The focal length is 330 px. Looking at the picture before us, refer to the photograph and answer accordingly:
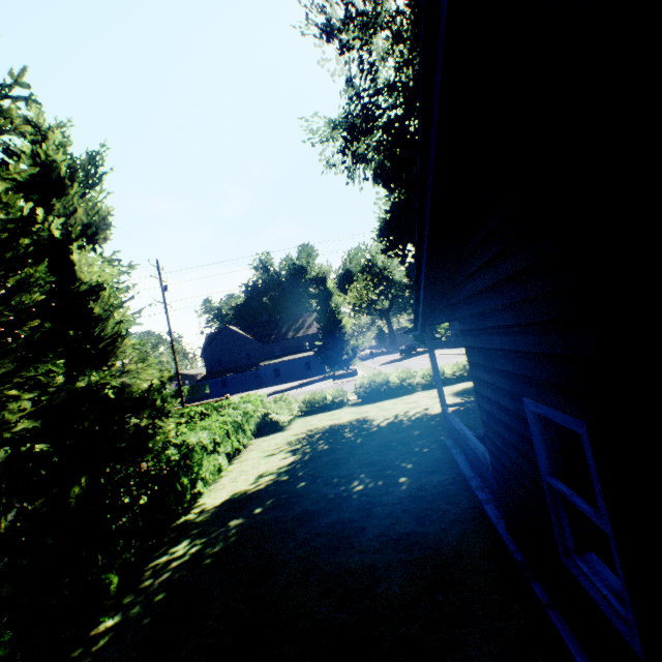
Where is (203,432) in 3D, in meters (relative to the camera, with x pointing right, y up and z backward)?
(-4.37, -3.48, -11.31)

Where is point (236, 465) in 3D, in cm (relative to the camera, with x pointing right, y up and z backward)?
(-356, -508, -1245)

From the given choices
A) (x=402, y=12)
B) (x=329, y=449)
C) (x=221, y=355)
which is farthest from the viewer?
(x=221, y=355)

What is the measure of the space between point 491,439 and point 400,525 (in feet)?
8.96

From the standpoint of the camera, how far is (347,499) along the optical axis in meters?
7.84

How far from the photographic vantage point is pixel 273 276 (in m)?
73.6

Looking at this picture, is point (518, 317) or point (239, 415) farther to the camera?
point (239, 415)

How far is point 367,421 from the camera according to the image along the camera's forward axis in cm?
1507

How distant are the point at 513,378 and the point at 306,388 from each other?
3250cm

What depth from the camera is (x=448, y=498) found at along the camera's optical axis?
272 inches

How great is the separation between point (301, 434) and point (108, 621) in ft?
33.1

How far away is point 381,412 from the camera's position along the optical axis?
16406mm

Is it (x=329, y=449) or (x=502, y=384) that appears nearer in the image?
(x=502, y=384)

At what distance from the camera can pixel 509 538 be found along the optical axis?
4996mm

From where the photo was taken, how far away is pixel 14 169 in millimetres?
6727

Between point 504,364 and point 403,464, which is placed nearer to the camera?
point 504,364

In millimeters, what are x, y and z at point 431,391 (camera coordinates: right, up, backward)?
(5794, -3476, -19016)

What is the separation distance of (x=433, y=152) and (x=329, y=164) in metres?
17.5

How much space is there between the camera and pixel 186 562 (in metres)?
6.58

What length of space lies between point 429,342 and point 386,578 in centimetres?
650

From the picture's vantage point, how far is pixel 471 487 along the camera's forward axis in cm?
714

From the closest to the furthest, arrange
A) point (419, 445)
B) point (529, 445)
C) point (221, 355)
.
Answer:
point (529, 445) < point (419, 445) < point (221, 355)

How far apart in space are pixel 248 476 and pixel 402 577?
23.7ft
